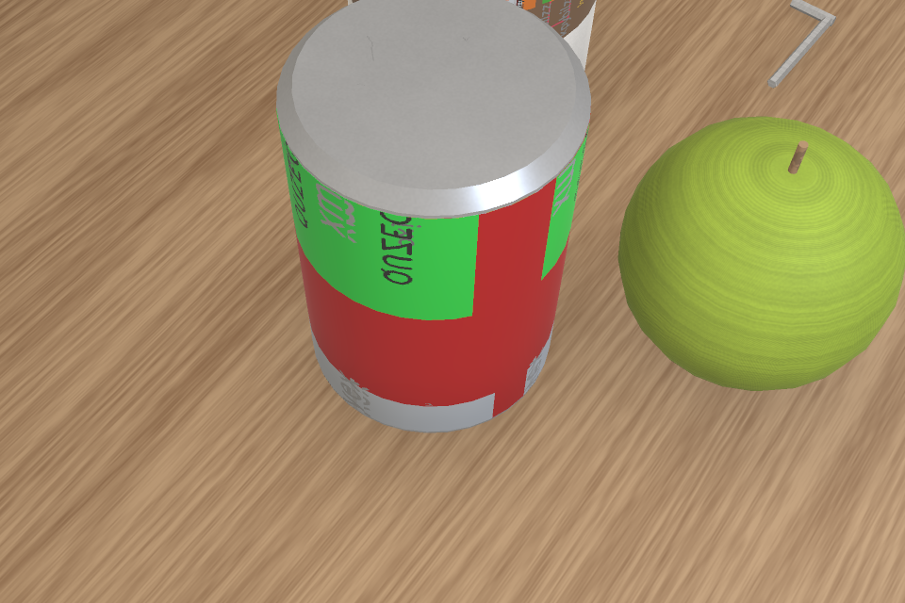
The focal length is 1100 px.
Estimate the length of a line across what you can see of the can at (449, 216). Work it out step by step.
Actual span ~ 6.9 cm
Edges: (293, 216), (572, 216)
Span in the image = 572 - 293 = 279 px
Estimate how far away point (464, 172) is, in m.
0.241
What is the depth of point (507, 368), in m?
0.306
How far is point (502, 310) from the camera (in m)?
0.278
